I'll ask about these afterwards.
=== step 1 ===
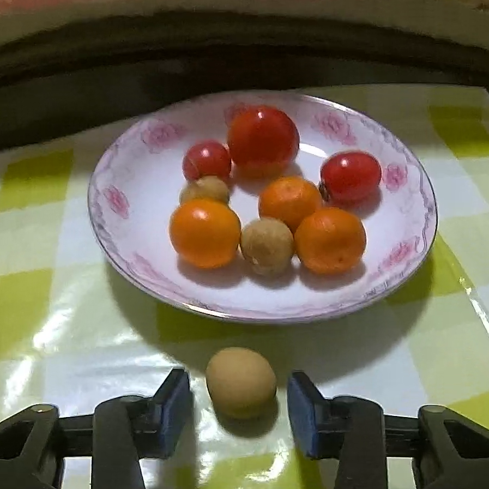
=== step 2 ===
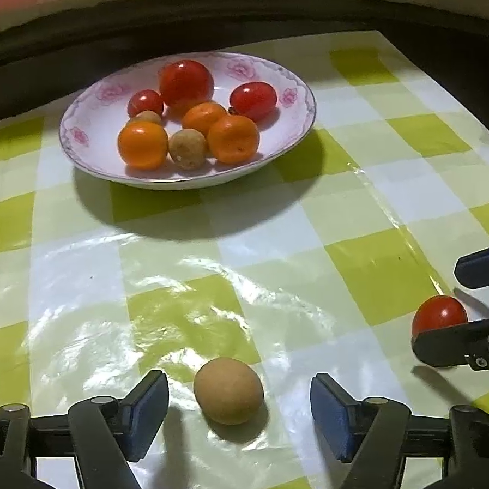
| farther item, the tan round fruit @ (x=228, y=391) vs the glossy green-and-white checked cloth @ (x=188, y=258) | glossy green-and-white checked cloth |
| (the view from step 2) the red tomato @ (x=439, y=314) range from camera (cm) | 17.1 |
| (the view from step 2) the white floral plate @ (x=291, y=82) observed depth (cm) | 28.2 |
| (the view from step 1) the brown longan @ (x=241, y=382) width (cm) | 2.7 |
